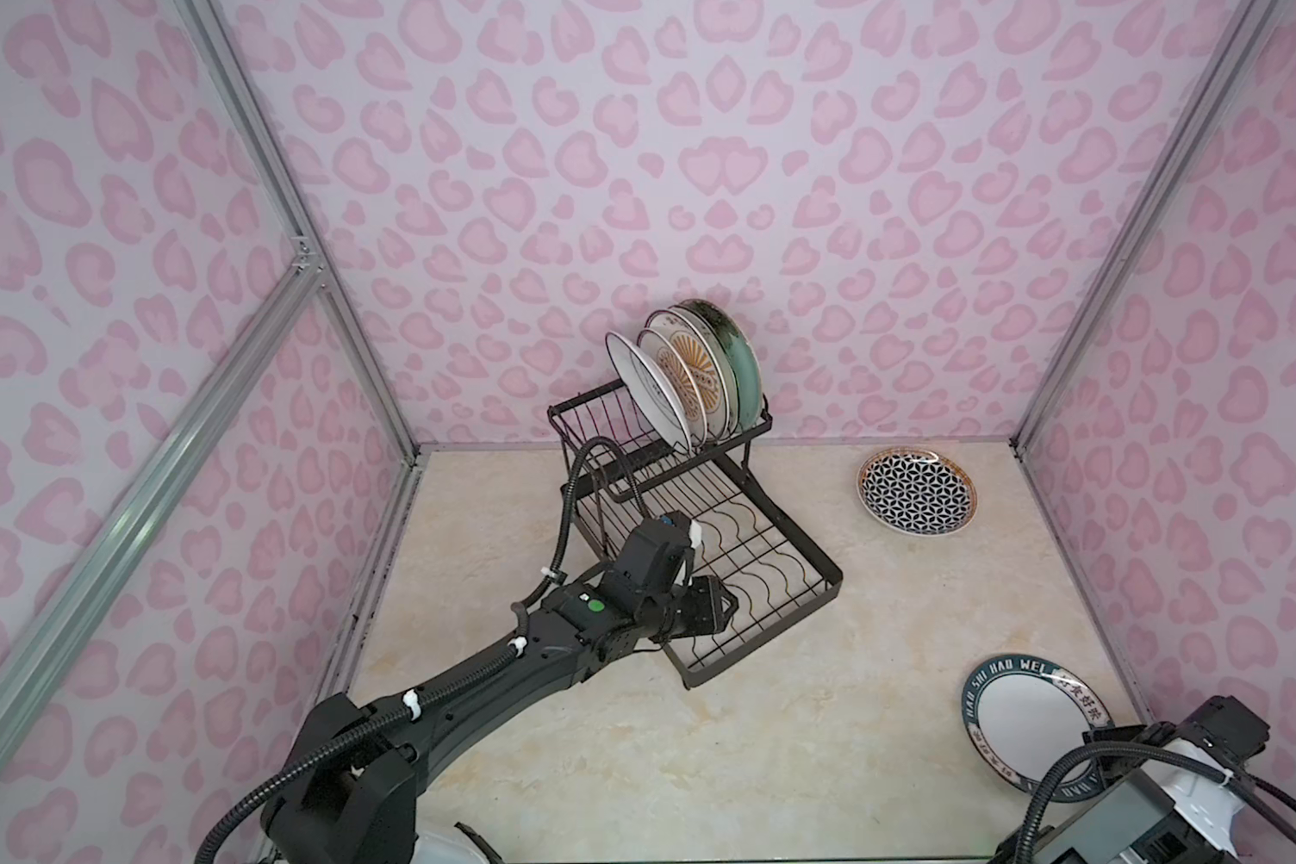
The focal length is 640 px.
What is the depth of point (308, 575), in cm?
97.3
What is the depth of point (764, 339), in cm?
109.7
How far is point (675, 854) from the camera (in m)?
0.787
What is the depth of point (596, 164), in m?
0.888
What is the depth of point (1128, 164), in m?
0.875
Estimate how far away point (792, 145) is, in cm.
87.1
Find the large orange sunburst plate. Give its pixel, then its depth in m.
(687, 345), 0.844 m
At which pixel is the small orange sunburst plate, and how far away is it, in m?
(660, 353), 0.832 m
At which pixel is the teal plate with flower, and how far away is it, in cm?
(743, 357), 85.9 cm
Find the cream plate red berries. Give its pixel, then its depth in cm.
(700, 312), 86.1 cm
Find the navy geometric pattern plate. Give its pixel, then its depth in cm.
(924, 494), 114.6 cm
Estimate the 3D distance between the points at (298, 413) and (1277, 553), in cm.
129.2
